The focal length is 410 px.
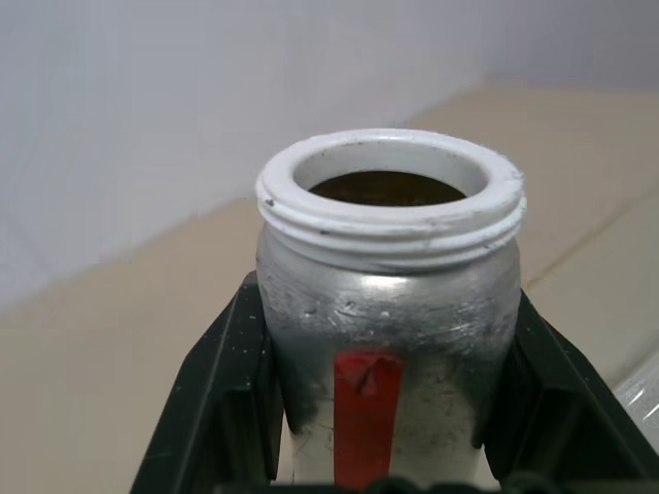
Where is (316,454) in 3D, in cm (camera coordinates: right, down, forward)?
(-0.3, 3.7, 7.2)

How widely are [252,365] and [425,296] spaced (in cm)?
2.7

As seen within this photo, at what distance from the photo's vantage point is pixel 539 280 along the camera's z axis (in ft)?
0.97

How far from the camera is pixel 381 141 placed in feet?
0.24

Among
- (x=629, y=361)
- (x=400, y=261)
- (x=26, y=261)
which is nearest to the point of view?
(x=400, y=261)

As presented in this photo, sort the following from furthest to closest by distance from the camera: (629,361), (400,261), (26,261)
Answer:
(26,261) → (629,361) → (400,261)

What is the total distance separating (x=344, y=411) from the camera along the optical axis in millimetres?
62

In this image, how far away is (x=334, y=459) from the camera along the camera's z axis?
7.0 centimetres

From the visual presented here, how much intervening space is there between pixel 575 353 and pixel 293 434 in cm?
5.0

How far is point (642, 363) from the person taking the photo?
217 millimetres

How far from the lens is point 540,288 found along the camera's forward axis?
288 millimetres

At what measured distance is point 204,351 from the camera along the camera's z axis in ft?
0.21

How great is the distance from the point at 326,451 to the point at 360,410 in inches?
0.58

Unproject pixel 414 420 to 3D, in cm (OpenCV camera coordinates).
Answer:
(1.3, 2.7, 6.3)

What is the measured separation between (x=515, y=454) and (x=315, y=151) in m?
0.06

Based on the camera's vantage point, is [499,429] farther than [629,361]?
No

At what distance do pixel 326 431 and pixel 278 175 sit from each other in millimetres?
43

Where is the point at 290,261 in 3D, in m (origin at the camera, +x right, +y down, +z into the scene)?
(-0.006, 0.002, 0.059)

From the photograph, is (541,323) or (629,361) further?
(629,361)

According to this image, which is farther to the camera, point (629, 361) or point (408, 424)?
point (629, 361)

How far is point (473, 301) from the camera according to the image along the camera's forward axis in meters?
0.06

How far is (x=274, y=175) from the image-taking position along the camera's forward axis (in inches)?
2.46

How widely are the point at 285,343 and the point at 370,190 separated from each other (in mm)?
32
